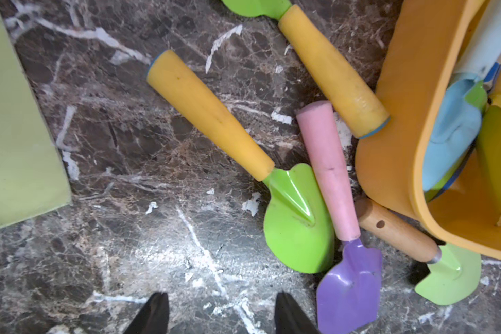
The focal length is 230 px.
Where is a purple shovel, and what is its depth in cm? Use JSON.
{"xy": [349, 287], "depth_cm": 18.6}
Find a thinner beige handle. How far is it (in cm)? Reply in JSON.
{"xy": [377, 219], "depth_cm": 18.8}
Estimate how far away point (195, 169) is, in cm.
17.7
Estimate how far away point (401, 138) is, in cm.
14.6
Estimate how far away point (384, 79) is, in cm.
17.9
